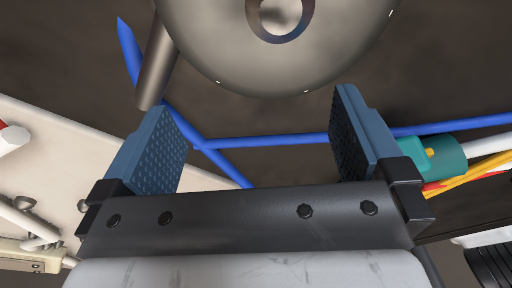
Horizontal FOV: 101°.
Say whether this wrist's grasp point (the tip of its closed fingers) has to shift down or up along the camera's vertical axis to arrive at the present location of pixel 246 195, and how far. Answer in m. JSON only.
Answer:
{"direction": "down", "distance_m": 0.031}

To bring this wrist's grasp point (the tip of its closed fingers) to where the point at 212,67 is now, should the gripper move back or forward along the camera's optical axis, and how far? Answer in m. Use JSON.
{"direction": "forward", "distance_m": 0.056}

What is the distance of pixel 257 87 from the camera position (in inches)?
7.92

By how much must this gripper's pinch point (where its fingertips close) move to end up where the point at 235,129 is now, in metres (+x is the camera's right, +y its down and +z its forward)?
(-0.026, -0.006, 0.168)

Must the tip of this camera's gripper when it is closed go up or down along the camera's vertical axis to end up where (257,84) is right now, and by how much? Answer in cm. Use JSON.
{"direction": "up", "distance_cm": 4.1}

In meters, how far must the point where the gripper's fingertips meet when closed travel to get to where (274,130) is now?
0.171

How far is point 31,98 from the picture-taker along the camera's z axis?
0.260m

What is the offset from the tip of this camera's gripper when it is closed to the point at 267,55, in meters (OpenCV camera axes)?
(0.012, -0.060, 0.047)

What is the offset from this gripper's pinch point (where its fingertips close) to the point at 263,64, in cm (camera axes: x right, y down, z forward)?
(0.9, -5.5, 5.3)

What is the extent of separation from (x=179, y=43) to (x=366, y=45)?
0.507ft

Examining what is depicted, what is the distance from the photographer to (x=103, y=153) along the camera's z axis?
32.5 centimetres

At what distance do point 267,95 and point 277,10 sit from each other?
9.1 centimetres

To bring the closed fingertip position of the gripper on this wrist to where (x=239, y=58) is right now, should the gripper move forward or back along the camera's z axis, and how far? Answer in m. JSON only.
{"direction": "forward", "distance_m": 0.049}

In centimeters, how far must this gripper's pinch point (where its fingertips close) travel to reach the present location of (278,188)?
7.0

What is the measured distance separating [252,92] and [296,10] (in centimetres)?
9.1

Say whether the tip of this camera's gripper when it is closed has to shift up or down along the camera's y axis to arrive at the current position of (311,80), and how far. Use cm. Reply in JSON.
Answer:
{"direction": "up", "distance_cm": 4.4}

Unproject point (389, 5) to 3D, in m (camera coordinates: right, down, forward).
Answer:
(0.096, -0.100, 0.152)

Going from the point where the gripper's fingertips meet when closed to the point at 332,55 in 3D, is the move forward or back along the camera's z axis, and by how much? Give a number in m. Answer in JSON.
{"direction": "forward", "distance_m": 0.047}

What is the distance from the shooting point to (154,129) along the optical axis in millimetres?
109

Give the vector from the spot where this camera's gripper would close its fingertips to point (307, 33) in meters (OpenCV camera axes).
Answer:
(0.043, -0.071, 0.034)
